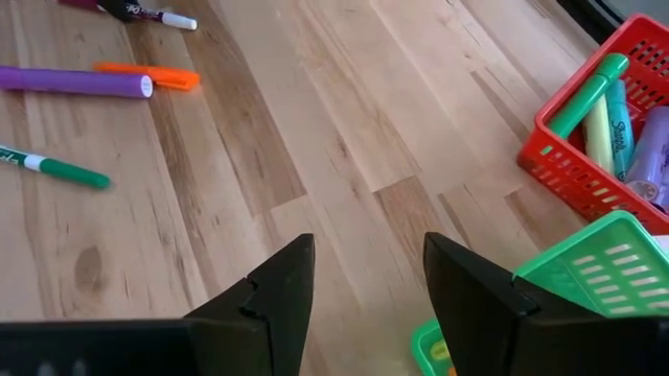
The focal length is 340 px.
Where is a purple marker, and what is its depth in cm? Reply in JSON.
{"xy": [40, 79], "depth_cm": 26.1}
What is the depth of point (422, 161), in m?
0.267
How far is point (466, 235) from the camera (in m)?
0.245
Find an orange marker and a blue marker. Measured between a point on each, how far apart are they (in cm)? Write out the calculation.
Orange marker: at (170, 77), depth ≈ 27.5 cm
Blue marker: at (619, 113), depth ≈ 27.0 cm
Offset across the image ≈ 36.3 cm
Depth offset = 27.5 - 27.0 = 0.5 cm
Straight-line distance = √(offset across the image² + depth offset²) = √(36.3² + 0.5²) = 36.3 cm
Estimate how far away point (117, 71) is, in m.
0.277
